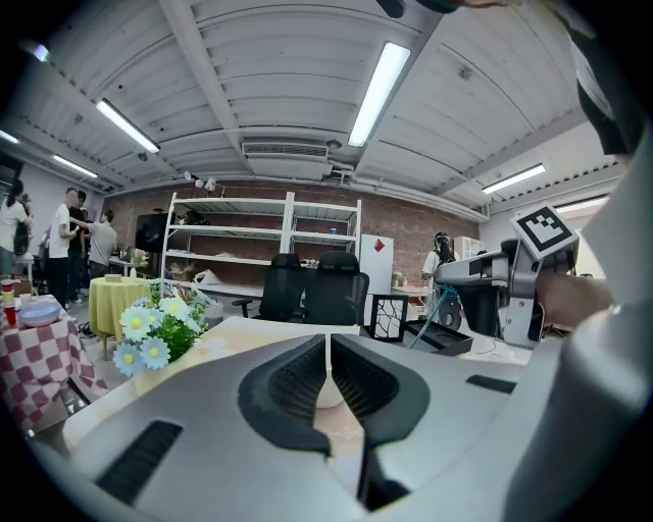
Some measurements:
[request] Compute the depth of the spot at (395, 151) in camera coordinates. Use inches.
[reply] About 79.4 inches
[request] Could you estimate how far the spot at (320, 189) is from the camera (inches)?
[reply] About 106.6 inches
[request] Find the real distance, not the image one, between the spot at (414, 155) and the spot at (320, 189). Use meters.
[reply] About 1.727 meters
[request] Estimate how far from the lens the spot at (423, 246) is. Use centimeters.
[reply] About 294.7 centimeters
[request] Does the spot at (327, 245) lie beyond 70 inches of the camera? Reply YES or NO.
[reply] YES
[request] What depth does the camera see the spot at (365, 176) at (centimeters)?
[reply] About 283.8 centimeters
